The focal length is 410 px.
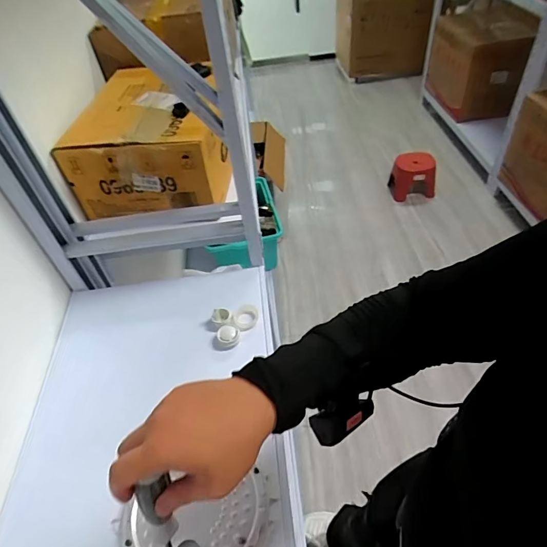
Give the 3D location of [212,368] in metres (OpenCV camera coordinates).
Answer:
(-0.126, 0.197, 0.849)

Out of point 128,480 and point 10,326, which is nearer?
point 128,480

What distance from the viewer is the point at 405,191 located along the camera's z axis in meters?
2.46

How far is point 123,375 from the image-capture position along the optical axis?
2.622 feet

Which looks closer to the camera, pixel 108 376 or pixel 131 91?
pixel 108 376

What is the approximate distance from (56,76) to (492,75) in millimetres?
2223

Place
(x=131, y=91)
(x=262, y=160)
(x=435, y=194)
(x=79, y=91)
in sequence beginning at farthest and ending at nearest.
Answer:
(x=262, y=160) > (x=435, y=194) > (x=79, y=91) > (x=131, y=91)

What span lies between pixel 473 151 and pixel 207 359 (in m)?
2.21

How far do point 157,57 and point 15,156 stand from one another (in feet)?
0.98

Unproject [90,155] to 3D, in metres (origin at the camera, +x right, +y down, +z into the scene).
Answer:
(-0.392, -0.253, 0.878)

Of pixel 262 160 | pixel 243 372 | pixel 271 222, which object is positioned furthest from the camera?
pixel 262 160

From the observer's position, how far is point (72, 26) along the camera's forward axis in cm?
114.0

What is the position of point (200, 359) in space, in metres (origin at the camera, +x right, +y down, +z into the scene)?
(-0.152, 0.179, 0.849)

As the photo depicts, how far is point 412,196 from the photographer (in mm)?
2412

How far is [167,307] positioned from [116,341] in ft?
0.40

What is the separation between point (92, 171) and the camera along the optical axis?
2.977ft

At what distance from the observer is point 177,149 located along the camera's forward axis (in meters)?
0.85

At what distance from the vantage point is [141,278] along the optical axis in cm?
168.8

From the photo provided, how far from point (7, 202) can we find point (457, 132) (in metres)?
2.42

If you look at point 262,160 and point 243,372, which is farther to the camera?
point 262,160

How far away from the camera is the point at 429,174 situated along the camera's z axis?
2.37 m

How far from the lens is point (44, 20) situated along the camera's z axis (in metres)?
1.14

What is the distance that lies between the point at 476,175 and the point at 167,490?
2.54 meters
